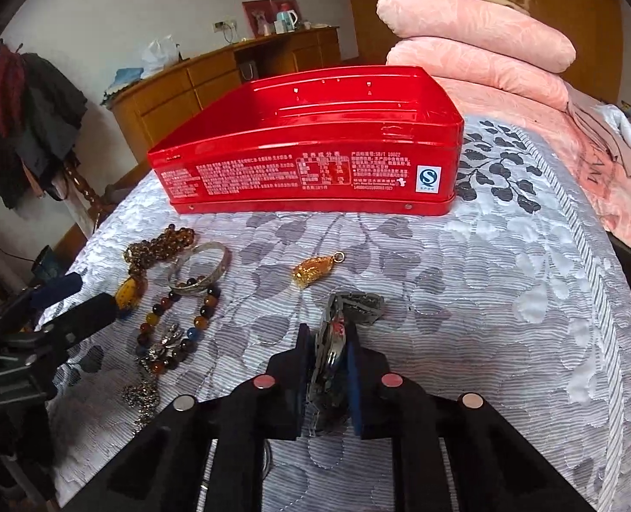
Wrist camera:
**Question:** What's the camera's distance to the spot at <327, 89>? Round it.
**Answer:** The depth is 31 cm.

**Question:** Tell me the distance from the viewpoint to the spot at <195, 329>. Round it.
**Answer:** 14 cm.

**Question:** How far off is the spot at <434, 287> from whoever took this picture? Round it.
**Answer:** Around 13 cm.

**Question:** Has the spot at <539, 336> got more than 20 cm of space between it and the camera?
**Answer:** no

